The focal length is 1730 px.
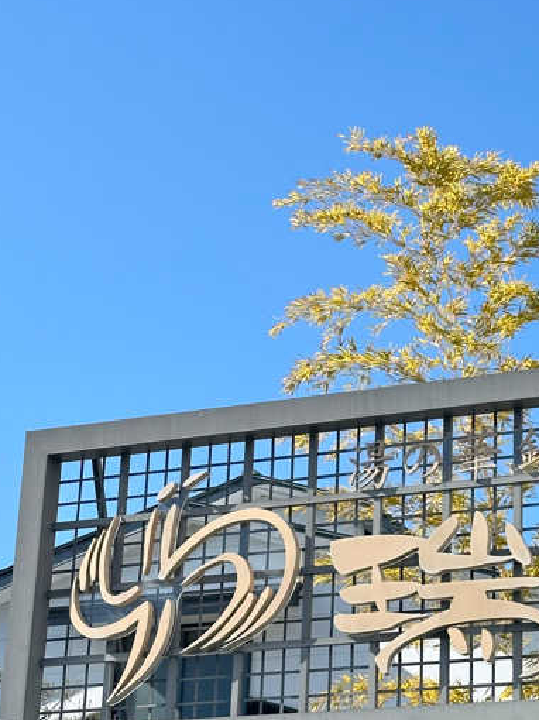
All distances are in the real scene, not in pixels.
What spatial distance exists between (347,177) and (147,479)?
33.0ft

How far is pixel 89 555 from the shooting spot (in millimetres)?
9655

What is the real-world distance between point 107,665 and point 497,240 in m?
10.2

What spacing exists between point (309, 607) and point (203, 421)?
1.24 meters

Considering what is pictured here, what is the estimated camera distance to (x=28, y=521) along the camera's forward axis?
394 inches

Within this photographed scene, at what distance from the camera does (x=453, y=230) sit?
18846mm

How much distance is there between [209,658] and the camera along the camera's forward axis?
14.0 m

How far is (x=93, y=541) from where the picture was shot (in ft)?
31.8

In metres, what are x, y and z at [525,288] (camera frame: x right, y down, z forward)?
(2.71, -0.76, 18.18)

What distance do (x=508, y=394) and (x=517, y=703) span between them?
1.61 m

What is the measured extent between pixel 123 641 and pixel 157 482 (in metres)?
0.93

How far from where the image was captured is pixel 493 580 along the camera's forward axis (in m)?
8.55

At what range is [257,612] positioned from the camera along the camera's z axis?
9.02 meters

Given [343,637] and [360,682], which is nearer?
[343,637]

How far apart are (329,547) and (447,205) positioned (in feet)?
32.9

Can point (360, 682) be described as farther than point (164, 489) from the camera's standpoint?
Yes

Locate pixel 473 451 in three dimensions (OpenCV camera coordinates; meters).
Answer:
(1.14, 0.51, 9.63)

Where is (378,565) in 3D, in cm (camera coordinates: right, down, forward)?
(56, 106, 885)

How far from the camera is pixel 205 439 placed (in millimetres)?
9672

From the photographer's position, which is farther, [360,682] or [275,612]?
[360,682]

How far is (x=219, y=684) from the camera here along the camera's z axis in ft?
44.8
